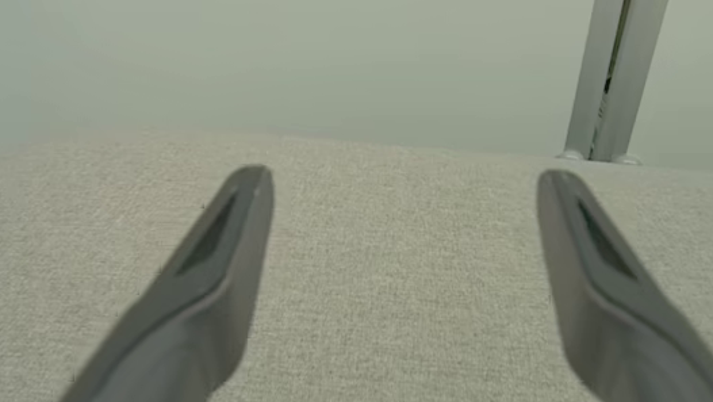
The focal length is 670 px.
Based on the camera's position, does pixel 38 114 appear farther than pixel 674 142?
Yes

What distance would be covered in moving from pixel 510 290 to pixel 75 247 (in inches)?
9.19

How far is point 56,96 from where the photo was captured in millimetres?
836

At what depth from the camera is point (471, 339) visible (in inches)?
12.01

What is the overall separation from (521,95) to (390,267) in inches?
19.06

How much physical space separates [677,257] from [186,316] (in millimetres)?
351

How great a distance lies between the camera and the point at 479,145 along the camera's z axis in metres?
0.80

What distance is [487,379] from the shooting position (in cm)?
28.4

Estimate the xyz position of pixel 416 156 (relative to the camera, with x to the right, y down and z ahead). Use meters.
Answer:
(0.044, -0.033, 0.478)

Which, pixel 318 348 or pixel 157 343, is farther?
pixel 318 348

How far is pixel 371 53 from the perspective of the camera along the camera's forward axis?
76.1 centimetres

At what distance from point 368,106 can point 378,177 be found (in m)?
0.37

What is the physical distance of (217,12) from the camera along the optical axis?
2.484ft

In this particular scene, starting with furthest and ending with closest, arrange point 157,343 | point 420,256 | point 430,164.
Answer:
point 430,164 > point 420,256 > point 157,343

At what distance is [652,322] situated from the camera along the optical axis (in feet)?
0.25

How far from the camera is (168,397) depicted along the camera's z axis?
7.3 cm

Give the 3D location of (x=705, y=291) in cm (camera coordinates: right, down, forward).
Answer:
(18.1, 4.7, 33.8)

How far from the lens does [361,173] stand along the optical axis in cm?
44.6

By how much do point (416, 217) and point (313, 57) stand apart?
430 millimetres

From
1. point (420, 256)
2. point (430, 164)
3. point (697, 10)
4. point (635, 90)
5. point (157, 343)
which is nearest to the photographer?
point (157, 343)

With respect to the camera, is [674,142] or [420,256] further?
[674,142]

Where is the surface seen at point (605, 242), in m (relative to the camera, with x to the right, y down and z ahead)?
(0.034, 0.006, 0.090)

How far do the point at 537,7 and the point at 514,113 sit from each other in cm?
12.9
